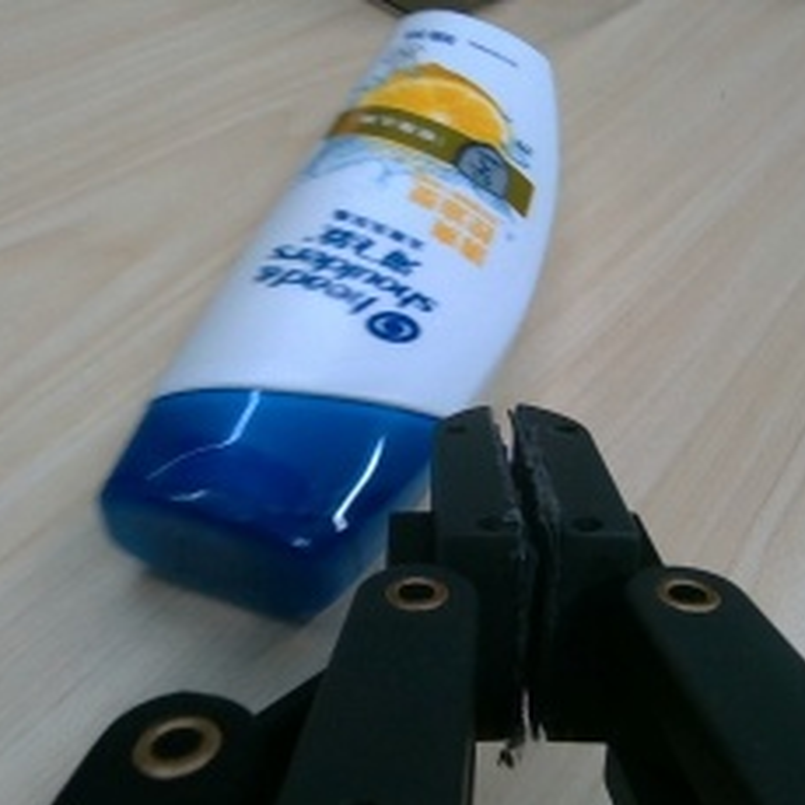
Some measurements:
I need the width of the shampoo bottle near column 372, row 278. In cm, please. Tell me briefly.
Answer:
The breadth of the shampoo bottle near column 372, row 278 is about 5.5 centimetres.
